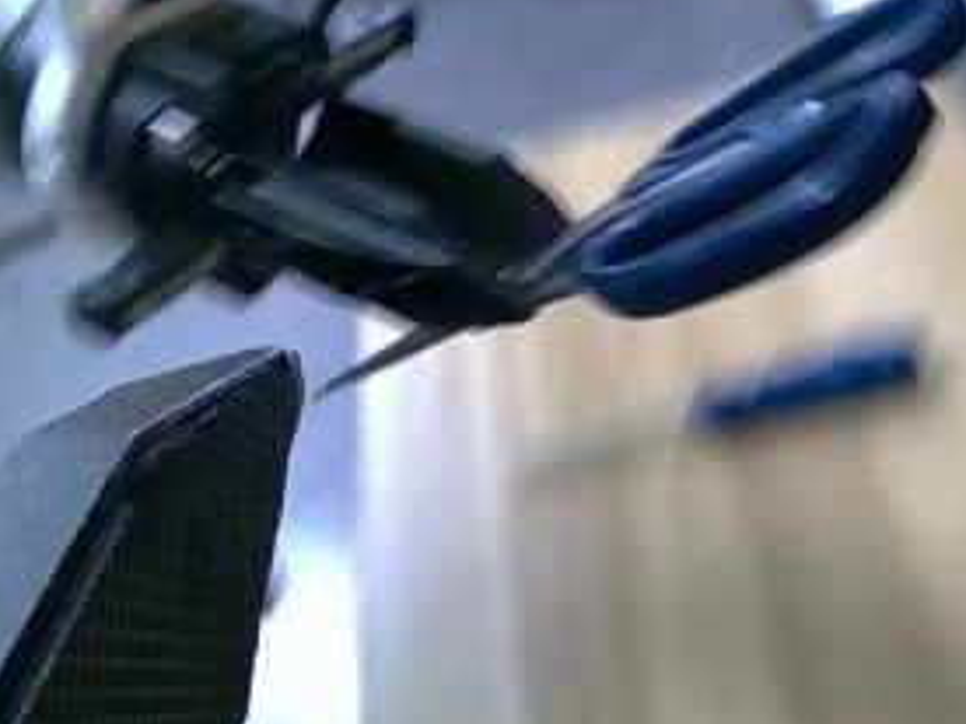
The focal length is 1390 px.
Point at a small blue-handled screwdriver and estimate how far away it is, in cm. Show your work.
Position in the image: (880, 362)
Edges: (558, 445), (921, 352)
Size in pixels = sqrt((921 - 558)^2 + (445 - 352)^2) = 375 px
Actual size ≈ 13.6 cm
Depth = focal length * actual size / size in pixels = 1390 * 13.6 / 375 = 50.4 cm
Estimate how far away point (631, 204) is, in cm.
26.1
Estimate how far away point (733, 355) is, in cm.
52.6
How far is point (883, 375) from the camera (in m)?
0.497
